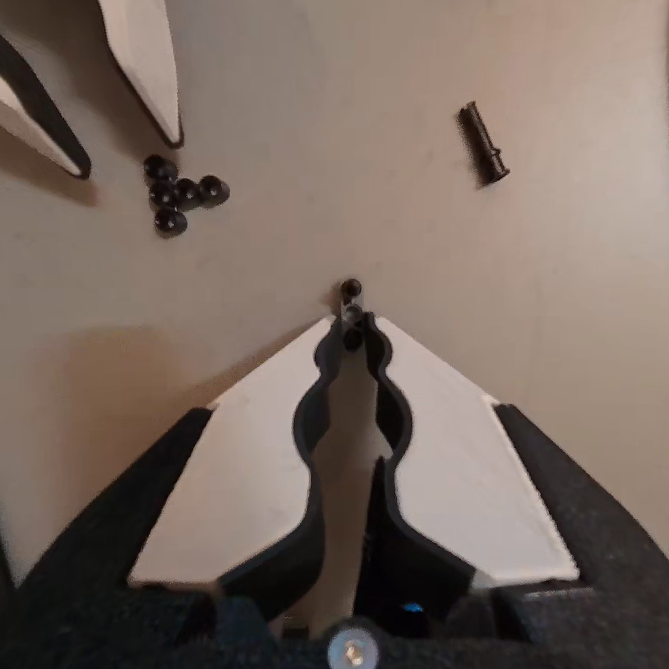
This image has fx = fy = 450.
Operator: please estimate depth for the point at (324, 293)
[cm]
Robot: Approx. 15.6 centimeters.
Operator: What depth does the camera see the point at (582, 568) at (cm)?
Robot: Approx. 6.0 centimeters.
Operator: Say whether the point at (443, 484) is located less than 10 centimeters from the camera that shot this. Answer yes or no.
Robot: Yes.
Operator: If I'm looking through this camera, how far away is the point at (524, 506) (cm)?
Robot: Approx. 7.0 centimeters.
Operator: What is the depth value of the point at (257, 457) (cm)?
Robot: Approx. 8.2 centimeters.
